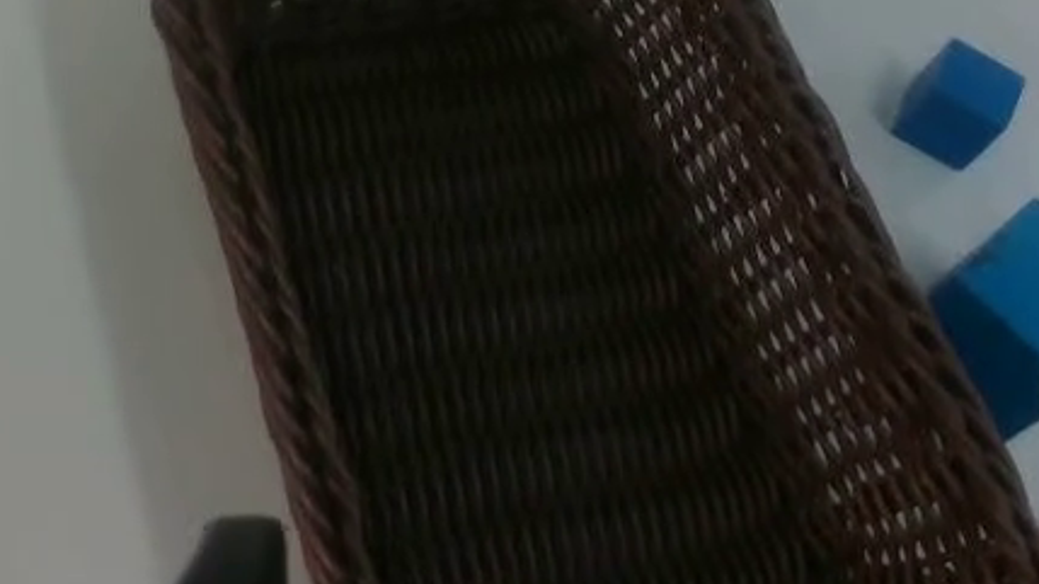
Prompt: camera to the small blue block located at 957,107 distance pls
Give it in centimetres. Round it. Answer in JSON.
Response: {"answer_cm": 52}

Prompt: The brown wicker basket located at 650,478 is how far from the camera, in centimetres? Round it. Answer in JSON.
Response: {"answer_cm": 43}

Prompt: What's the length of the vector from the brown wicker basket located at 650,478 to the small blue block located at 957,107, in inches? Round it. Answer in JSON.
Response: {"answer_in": 7}

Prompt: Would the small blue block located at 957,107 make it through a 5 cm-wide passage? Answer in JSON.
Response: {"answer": true}

